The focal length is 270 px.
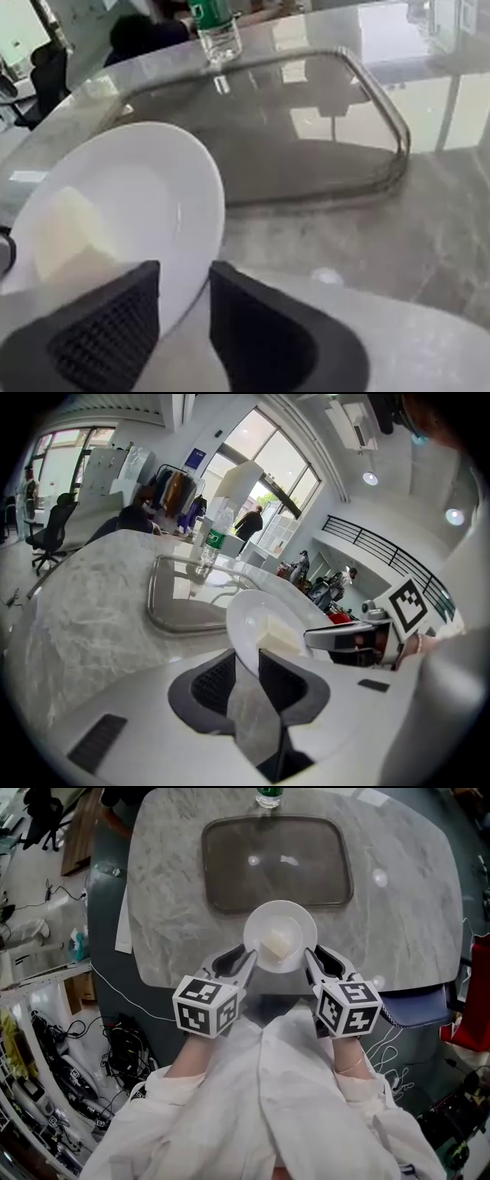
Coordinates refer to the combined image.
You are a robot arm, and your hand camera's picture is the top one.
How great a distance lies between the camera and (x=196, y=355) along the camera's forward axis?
6.02 inches

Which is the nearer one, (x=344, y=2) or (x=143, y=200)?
(x=143, y=200)

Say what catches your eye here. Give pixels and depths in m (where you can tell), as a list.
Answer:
- plate (125, 200): 0.137 m
- food (57, 229)

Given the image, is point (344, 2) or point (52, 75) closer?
point (344, 2)

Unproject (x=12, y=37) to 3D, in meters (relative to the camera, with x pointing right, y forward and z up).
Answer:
(-3.869, 2.898, 2.519)

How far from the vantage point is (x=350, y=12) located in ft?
1.443

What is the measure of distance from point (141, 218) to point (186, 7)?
2.961 m

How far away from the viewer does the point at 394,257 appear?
176 millimetres

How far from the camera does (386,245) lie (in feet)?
0.597

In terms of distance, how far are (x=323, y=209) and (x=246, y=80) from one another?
0.227 metres

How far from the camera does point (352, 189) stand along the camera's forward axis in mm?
213

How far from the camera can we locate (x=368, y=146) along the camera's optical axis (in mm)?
234

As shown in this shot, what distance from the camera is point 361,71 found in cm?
29.9

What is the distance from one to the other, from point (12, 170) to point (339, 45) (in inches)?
22.12

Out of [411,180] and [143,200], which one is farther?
[411,180]

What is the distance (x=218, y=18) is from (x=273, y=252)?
0.340 meters

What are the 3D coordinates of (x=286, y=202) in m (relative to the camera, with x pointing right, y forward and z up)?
(0.033, 0.220, -0.005)

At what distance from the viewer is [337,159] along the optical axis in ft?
0.766
